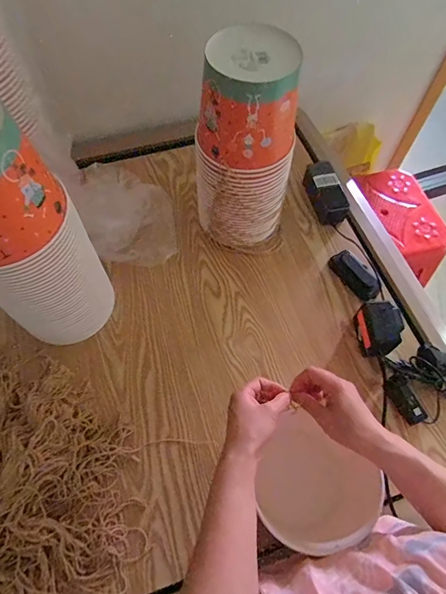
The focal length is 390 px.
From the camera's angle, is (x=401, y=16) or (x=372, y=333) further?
(x=401, y=16)

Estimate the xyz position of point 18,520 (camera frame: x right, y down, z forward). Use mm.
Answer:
(-269, 294, 508)

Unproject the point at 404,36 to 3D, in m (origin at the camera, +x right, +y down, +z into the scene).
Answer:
(0.601, -0.864, 1.279)

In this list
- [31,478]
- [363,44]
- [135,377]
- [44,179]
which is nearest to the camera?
[44,179]

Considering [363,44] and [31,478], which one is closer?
[31,478]

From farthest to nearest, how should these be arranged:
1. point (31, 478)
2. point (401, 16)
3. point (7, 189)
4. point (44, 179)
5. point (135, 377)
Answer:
point (401, 16) > point (135, 377) > point (31, 478) > point (44, 179) > point (7, 189)

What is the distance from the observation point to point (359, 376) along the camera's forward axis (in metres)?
0.662

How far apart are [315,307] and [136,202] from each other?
39.3cm

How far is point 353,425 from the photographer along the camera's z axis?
1.478 ft

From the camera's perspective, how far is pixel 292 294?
73.2 centimetres

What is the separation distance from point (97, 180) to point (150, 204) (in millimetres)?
107

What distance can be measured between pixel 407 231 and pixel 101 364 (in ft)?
2.735

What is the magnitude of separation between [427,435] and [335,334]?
211 millimetres

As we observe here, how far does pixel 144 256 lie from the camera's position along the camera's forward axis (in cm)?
73.0

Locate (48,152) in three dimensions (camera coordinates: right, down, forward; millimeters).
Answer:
(-280, -232, 621)

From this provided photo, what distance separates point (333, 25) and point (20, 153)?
1.404 meters

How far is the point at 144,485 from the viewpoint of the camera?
0.575 metres

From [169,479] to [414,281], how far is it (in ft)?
1.870

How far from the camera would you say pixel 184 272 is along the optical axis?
2.417 feet

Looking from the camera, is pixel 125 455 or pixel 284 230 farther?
pixel 284 230

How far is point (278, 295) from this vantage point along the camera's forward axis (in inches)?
28.73

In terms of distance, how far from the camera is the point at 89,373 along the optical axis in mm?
641

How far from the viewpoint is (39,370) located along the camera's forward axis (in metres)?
0.629
